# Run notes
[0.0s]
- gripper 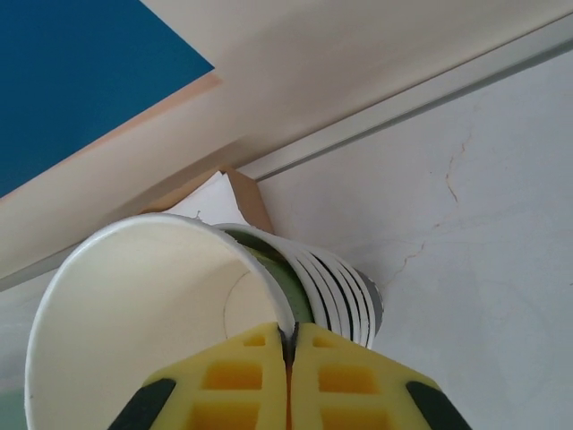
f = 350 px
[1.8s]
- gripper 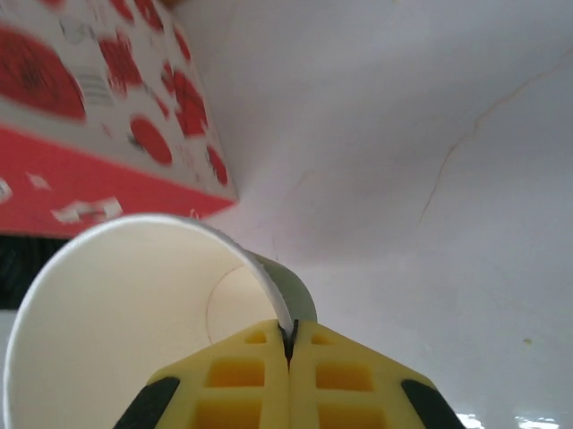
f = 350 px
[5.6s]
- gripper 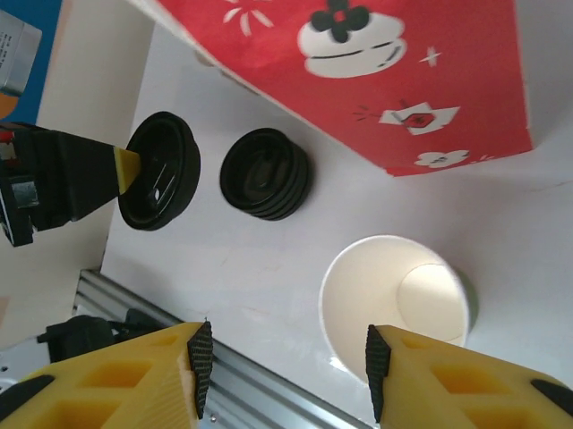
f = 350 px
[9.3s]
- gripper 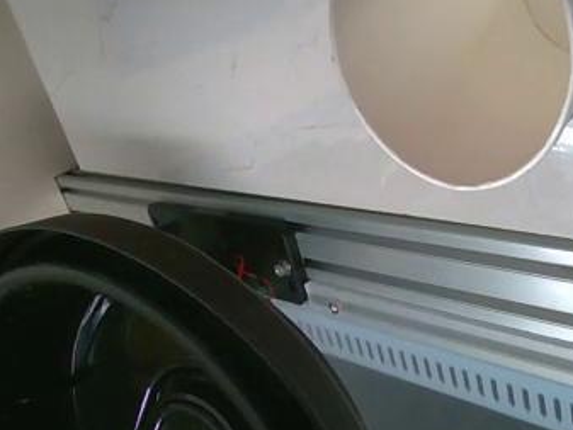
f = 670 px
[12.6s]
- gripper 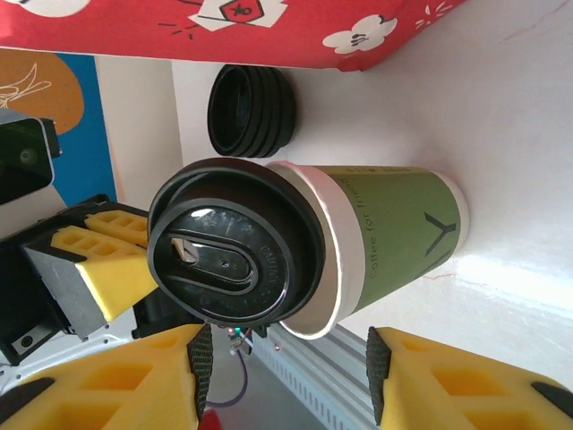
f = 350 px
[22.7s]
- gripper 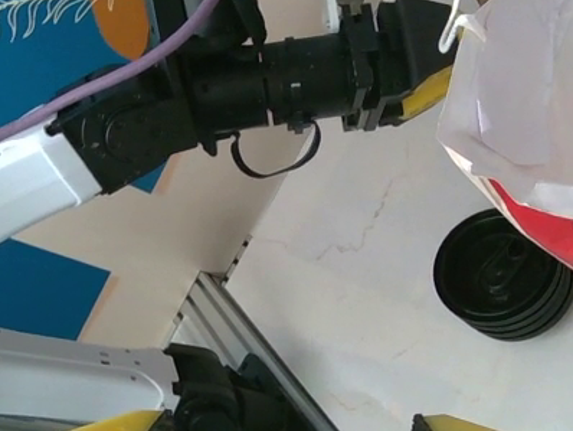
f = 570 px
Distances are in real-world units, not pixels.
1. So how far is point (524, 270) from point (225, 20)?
26.5cm
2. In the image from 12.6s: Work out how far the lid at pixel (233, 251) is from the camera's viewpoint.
15.0cm
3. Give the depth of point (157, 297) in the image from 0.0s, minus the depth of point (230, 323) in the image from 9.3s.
7.0cm
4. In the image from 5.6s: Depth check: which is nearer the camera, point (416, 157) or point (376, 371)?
point (376, 371)
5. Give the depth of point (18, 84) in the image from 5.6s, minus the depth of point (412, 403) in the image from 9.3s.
-27.9cm
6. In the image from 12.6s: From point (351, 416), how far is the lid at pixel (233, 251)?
27.7cm
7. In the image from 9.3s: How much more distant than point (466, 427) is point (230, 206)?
9.2cm
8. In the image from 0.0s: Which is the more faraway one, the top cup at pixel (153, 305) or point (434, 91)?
point (434, 91)
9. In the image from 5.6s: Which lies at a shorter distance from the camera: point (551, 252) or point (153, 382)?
point (153, 382)
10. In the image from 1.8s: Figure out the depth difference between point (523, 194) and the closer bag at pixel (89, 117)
5.8cm
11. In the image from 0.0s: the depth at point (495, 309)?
26.1cm
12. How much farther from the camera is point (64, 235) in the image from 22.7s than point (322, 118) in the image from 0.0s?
39.3cm
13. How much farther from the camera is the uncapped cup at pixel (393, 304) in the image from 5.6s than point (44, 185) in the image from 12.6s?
8.9cm
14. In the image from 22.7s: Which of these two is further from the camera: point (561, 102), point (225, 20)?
point (225, 20)
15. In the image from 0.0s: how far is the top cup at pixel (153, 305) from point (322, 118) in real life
26.2cm
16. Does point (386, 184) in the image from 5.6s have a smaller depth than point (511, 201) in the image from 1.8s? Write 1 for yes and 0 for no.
0
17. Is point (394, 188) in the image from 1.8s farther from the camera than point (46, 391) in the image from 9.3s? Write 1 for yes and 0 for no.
1
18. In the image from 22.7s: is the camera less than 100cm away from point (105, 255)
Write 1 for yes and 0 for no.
1
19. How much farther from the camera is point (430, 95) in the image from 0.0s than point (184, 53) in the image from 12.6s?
13.8cm
